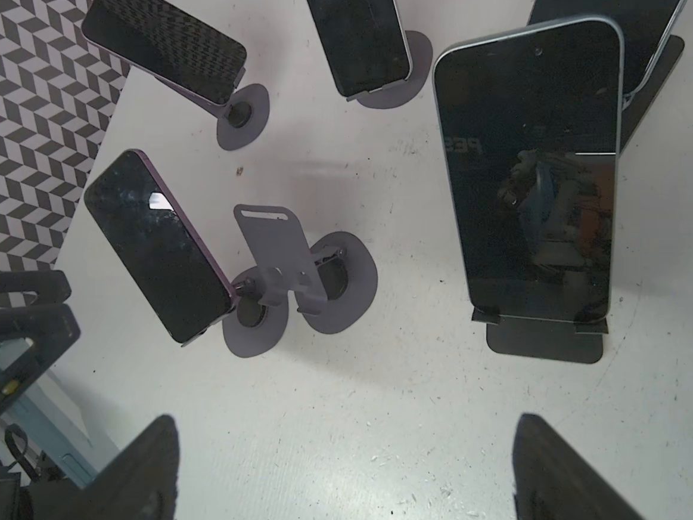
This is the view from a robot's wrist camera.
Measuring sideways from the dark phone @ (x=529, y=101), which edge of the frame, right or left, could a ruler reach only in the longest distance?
left
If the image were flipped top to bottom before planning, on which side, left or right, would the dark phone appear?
right
